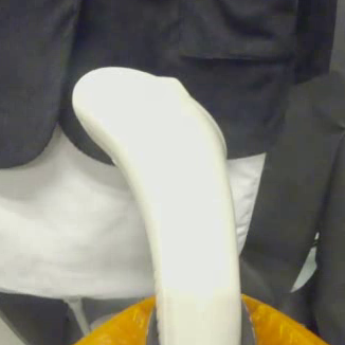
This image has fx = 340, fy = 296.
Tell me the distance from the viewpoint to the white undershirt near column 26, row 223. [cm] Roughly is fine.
30cm, roughly.
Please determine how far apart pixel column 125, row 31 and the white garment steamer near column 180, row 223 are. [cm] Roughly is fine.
Around 18cm, point to point.
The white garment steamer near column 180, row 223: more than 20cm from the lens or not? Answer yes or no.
No.
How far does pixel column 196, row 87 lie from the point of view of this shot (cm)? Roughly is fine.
Its depth is about 25cm.
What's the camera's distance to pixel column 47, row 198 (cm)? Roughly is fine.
Depth: 29cm.
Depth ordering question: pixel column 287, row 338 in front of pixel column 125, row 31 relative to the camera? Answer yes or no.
Yes.
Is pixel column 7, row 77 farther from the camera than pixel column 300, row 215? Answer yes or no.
No.
